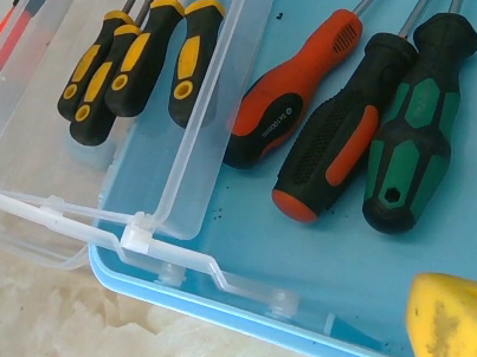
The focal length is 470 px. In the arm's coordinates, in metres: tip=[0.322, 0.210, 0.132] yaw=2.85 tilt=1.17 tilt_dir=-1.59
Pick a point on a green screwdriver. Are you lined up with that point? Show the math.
Green screwdriver: pixel (411, 149)
Going straight down, the gripper lands at: (296, 343)
Error right in the image ~ 0.041 m
Error up in the image ~ 0.072 m
Image right, in the arm's axes = (cos(yaw), sin(yaw)) = (cos(2.85), sin(2.85)) = (-0.958, 0.287)
Image up, in the arm's axes = (-sin(yaw), cos(yaw)) = (-0.287, -0.958)
Move = error right * image right + error up * image up = 0.041 * (-0.958, 0.287) + 0.072 * (-0.287, -0.958) = (-0.060, -0.057) m
New position = tip + move = (0.322, 0.210) + (-0.060, -0.057) = (0.262, 0.153) m
Distance to move = sqrt((-0.060)**2 + (-0.057)**2) = 0.083 m
Lined up (within 0.02 m)? 0.083 >= 0.02, so no
